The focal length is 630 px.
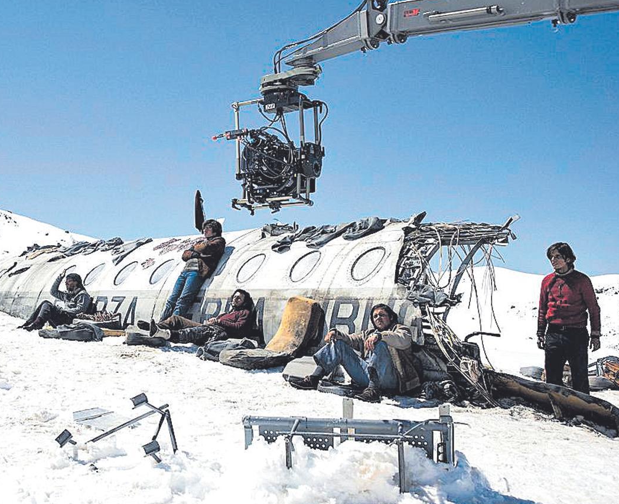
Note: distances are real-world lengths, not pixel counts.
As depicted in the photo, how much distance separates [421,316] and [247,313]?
343 cm

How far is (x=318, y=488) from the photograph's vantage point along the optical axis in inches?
160

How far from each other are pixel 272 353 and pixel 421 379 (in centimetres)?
241

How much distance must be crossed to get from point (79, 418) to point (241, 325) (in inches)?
219

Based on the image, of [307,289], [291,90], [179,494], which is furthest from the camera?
[307,289]

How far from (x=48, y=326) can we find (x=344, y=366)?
25.8ft

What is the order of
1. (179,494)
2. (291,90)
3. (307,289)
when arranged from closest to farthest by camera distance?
(179,494) → (291,90) → (307,289)

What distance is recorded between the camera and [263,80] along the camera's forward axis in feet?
23.8

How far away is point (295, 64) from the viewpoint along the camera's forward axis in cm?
728

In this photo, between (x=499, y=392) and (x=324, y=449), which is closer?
(x=324, y=449)

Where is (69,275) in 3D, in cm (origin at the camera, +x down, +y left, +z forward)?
(49, 506, 1323)

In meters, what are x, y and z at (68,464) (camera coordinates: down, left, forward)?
(1.50, 1.71, 4.43)

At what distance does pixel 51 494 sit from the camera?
390cm

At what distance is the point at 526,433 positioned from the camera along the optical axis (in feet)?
20.0

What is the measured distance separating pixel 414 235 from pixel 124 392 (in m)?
4.73

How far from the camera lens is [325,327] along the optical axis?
9.45m

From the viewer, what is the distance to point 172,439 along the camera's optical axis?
4648 mm

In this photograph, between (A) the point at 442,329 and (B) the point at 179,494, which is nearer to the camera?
(B) the point at 179,494

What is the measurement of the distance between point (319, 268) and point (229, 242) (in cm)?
334

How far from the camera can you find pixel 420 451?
434 cm

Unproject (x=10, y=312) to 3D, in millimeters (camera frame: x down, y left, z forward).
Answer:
(1532, 7592, 15935)

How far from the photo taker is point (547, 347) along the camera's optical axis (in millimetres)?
7170

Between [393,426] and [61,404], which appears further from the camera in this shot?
[61,404]
